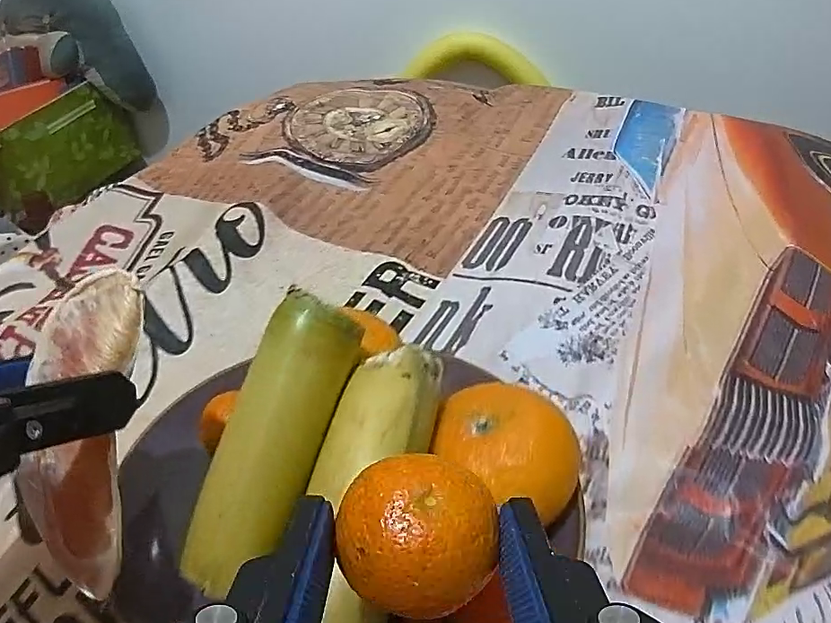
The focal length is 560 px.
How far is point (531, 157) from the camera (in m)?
0.406
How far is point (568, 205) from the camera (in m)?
0.353
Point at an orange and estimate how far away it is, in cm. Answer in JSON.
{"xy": [507, 445], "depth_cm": 18.8}
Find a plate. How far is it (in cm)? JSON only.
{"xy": [157, 467], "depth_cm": 22.8}
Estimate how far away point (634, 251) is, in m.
0.311
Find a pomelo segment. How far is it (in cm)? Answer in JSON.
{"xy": [91, 333], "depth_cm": 15.7}
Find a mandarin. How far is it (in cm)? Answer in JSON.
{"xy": [417, 535], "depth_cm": 10.5}
